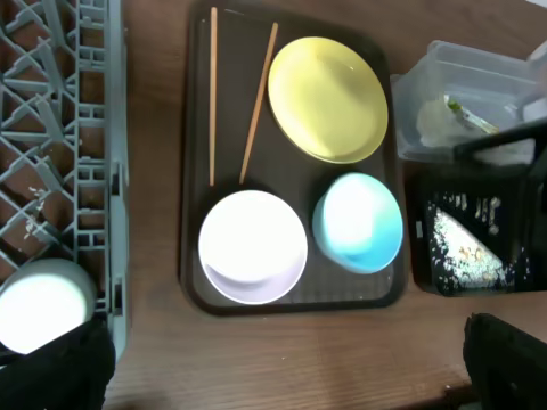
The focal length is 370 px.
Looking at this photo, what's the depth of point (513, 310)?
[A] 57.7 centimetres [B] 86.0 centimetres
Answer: A
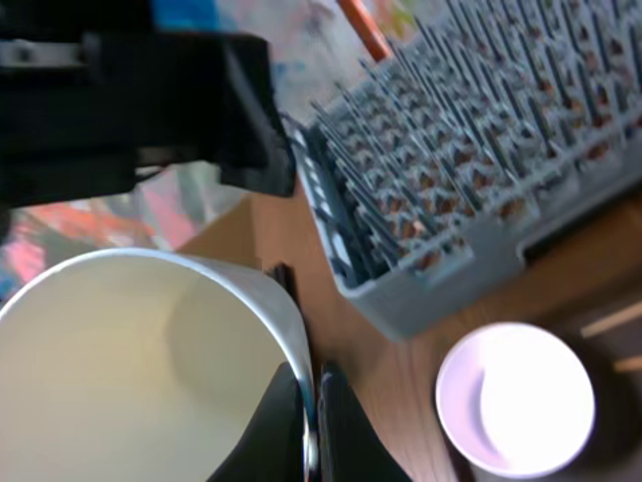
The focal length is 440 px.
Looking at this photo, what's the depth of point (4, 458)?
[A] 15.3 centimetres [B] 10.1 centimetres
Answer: B
